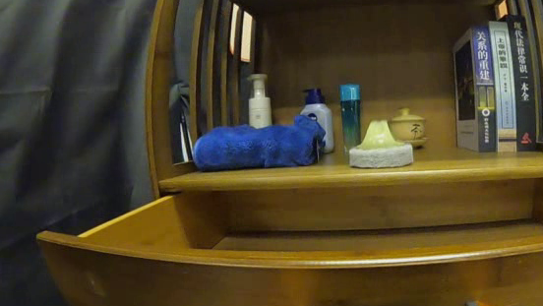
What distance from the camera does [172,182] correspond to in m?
0.402

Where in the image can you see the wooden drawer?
[378,288]

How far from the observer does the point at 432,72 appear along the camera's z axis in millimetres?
615

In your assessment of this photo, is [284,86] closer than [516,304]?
No

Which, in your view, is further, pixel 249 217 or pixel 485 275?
pixel 249 217

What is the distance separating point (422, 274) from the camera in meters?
0.124

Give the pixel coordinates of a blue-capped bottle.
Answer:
(319, 117)

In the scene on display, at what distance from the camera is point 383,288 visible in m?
0.130

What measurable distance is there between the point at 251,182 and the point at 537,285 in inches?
12.00

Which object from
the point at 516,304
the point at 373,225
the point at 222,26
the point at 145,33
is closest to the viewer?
the point at 516,304

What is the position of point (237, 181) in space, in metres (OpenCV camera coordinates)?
(-0.041, 0.037, 0.371)

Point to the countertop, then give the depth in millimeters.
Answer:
(496,165), 285 millimeters

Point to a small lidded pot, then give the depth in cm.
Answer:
(407,126), 55.9 cm

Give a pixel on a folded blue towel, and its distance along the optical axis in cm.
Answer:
(258,147), 43.4 cm

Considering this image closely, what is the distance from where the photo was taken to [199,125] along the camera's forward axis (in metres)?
0.528

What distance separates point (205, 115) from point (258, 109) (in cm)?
15.4

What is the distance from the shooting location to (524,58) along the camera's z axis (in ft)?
1.258

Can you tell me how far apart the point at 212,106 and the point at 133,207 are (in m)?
0.716

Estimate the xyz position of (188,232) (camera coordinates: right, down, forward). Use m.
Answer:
(-0.123, 0.120, 0.419)

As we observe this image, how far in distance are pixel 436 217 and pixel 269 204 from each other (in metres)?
0.286

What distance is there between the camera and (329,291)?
0.139 metres

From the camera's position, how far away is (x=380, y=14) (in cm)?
65.1

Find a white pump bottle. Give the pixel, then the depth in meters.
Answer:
[258, 103], 0.675 meters
